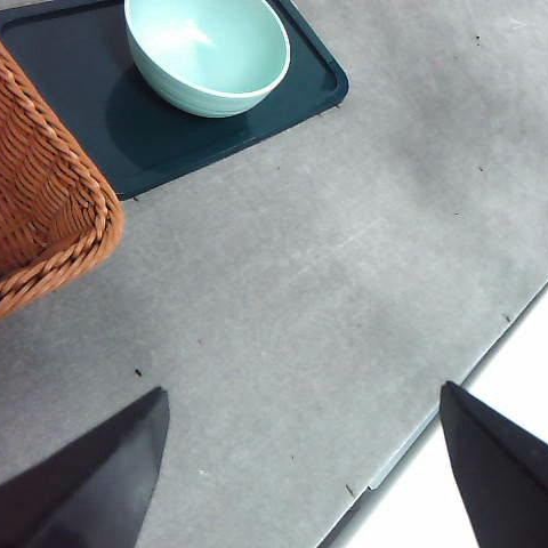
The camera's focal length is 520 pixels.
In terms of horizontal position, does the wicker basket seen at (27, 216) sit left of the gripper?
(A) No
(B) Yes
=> (B) Yes
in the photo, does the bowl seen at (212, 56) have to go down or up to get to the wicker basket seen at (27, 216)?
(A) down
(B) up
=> (A) down
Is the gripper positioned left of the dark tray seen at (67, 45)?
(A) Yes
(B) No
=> (B) No
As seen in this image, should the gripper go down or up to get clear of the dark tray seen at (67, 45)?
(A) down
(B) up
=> (A) down
